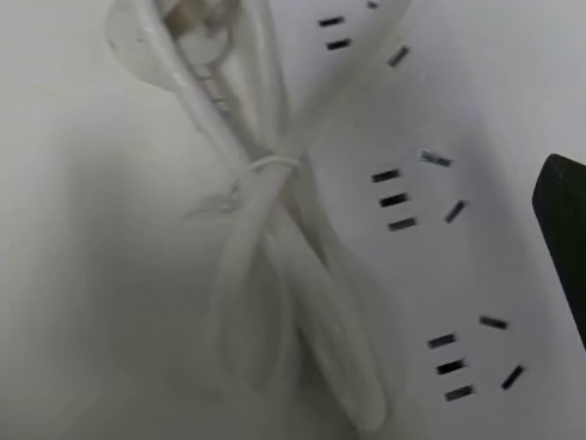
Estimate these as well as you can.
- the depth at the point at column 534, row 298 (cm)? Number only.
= 22.7
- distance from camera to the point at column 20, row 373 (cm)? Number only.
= 20.5
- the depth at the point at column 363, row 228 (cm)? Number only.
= 21.0
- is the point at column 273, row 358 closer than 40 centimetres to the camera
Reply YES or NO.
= YES
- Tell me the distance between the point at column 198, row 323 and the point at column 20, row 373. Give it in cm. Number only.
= 5.3
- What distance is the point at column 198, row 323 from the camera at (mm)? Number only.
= 226
